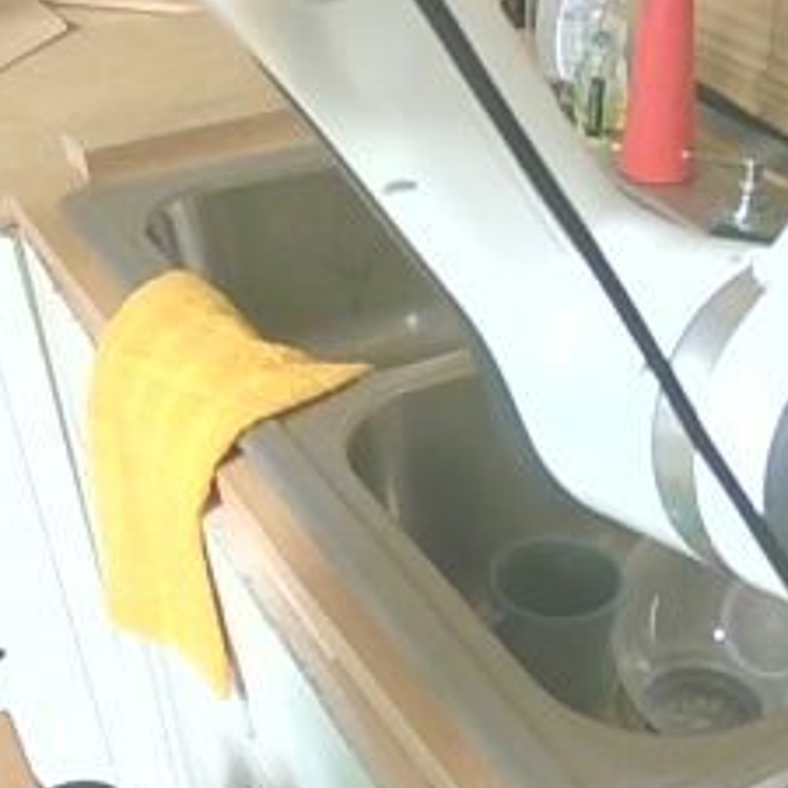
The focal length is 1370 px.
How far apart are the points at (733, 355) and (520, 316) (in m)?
0.09
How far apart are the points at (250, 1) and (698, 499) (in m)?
0.16
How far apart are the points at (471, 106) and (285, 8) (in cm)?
9.2
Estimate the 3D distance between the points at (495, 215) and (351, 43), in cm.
8.1
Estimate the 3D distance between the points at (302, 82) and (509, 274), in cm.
9.0
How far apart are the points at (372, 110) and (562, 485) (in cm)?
13.5
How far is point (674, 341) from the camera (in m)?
0.37
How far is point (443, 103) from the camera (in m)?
0.37
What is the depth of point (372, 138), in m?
0.36
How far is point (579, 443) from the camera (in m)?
0.41
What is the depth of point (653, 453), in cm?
37.8
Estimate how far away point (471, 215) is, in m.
0.39
